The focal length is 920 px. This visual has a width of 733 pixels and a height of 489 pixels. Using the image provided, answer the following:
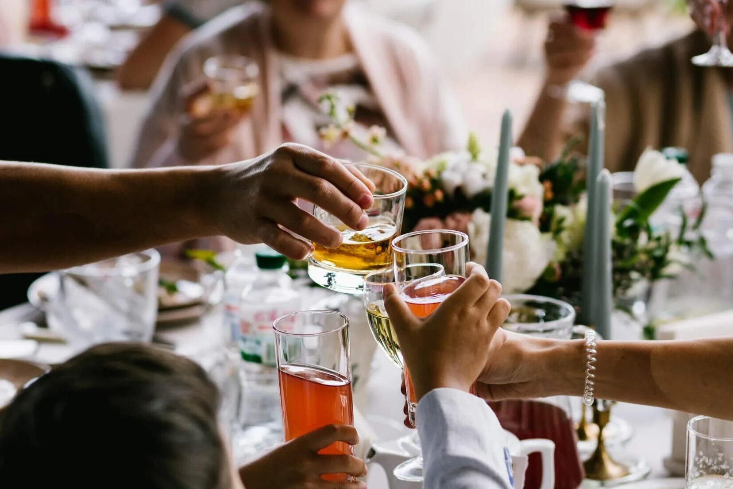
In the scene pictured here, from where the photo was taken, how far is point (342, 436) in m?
1.07

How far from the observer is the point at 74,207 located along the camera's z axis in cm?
138

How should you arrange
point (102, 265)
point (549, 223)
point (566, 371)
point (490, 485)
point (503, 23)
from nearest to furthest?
1. point (490, 485)
2. point (566, 371)
3. point (549, 223)
4. point (102, 265)
5. point (503, 23)

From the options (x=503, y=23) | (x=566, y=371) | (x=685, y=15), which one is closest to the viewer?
(x=566, y=371)

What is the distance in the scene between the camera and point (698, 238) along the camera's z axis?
171cm

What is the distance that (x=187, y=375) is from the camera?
91cm

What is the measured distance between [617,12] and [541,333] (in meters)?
6.63

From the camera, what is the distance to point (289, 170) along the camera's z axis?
45.4 inches

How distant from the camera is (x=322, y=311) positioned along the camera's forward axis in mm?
1121

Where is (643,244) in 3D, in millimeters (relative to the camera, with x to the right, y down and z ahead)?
(491, 0, 1633)

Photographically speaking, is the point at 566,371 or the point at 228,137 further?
the point at 228,137

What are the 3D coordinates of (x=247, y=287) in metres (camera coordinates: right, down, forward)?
(-0.21, 0.08, 1.64)

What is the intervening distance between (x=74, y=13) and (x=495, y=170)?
370 centimetres

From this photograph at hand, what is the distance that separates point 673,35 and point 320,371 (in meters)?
1.95

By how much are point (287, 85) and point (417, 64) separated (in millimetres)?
427

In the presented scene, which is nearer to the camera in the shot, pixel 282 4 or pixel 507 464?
pixel 507 464

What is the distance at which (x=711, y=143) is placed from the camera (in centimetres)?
253

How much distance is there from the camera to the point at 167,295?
6.58 ft

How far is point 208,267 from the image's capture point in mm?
2120

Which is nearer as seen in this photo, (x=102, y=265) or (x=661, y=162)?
(x=661, y=162)

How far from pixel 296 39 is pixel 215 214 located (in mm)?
1629

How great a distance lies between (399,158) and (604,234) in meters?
0.37

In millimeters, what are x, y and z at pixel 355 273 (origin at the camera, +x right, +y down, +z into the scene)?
(-14, 37, 1175)
